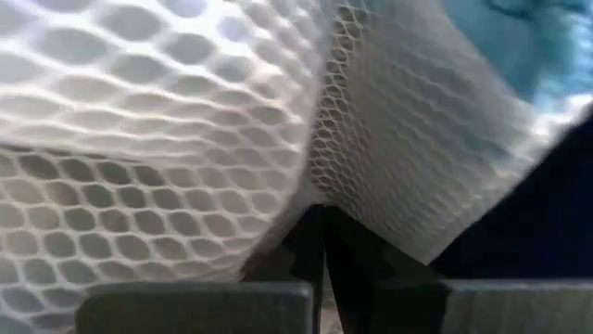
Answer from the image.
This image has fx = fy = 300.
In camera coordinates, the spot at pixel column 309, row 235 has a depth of 3 inches.
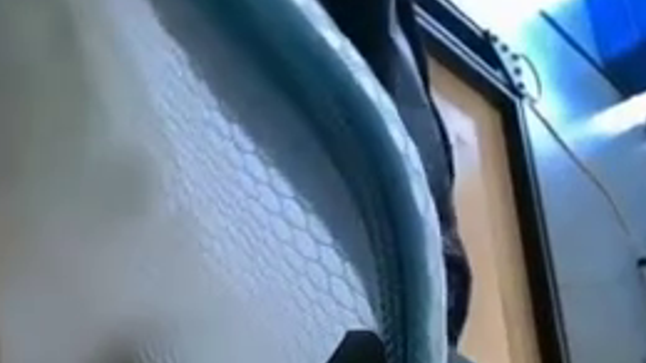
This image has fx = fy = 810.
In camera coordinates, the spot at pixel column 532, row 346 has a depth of 28 inches.
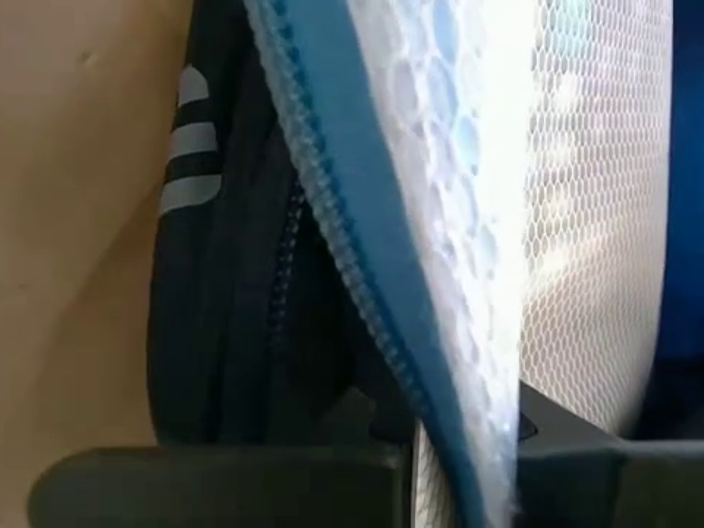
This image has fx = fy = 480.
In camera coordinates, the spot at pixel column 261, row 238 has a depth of 3 inches.
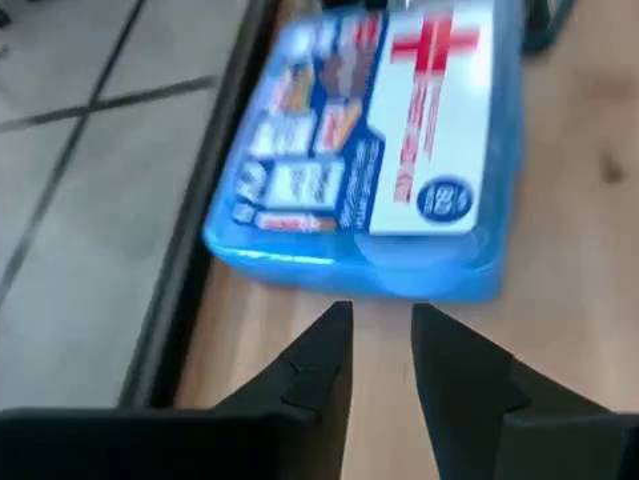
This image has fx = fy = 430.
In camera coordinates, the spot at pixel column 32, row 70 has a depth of 102 inches.
